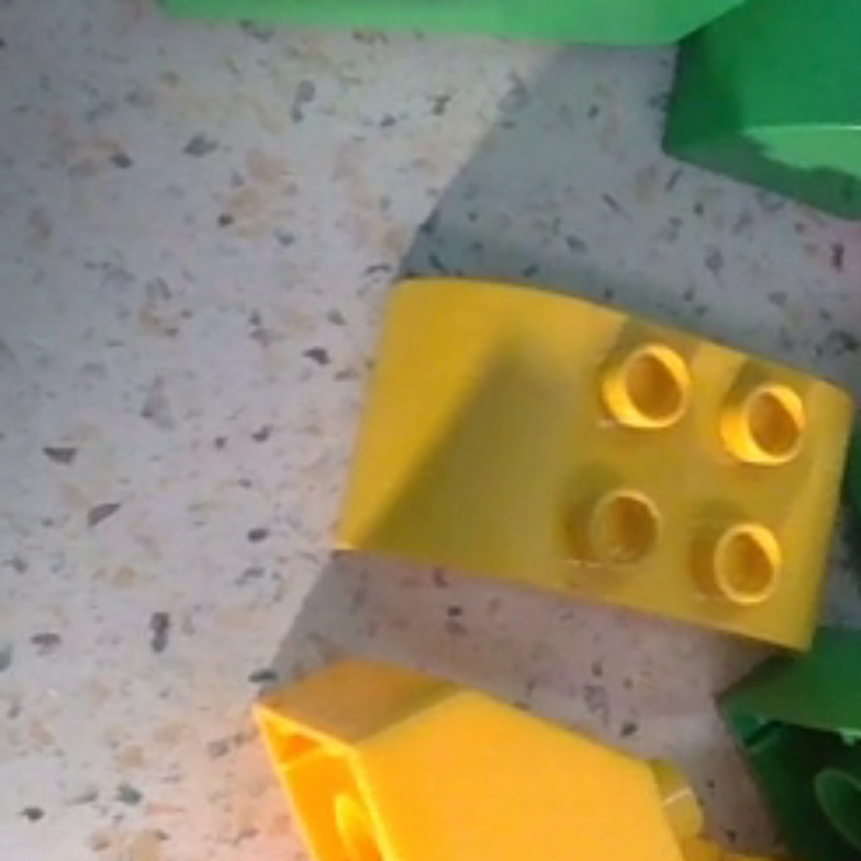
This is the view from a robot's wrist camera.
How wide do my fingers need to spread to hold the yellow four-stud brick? ~0.031 metres.
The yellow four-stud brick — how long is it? ~0.058 metres.
